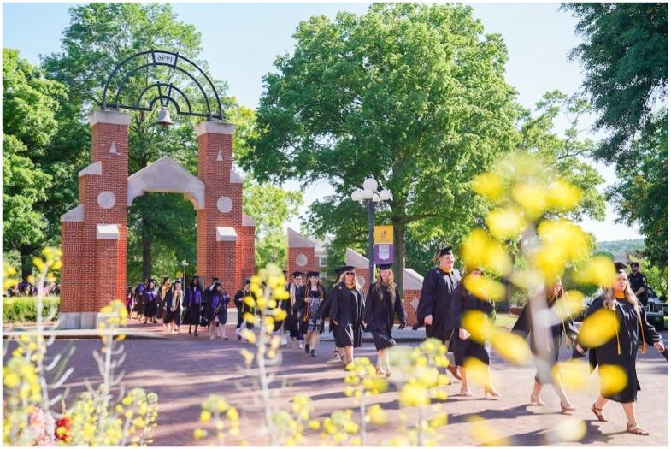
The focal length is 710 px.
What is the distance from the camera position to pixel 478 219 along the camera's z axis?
3158 cm

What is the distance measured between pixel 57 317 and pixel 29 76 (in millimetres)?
14269

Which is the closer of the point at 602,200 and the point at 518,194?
the point at 518,194

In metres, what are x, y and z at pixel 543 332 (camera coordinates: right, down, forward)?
(2.28, 1.18, 7.76)

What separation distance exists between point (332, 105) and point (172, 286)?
1066 cm

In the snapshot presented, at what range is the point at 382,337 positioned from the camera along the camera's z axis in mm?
11617

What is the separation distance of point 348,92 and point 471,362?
68.3 feet

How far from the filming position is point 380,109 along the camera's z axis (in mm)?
27062

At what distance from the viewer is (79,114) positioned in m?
35.3

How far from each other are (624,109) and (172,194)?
75.1 feet

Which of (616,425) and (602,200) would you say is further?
(602,200)

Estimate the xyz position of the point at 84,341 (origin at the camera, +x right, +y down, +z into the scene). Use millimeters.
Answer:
(-6605, 3078, 18562)

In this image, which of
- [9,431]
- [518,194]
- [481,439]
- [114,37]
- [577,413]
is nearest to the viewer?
[518,194]

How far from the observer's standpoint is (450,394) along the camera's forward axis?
32.2ft

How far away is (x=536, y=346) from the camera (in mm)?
8672

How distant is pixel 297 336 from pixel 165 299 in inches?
398

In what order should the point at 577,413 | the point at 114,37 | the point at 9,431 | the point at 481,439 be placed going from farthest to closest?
the point at 114,37 → the point at 577,413 → the point at 481,439 → the point at 9,431

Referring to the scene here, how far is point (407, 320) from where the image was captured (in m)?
25.1

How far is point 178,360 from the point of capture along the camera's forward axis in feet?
45.8

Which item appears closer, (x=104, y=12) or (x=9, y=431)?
(x=9, y=431)

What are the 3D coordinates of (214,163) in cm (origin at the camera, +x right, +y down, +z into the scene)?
(-442, -222, 2589)

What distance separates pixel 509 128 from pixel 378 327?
20928 millimetres

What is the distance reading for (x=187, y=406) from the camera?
8828 millimetres
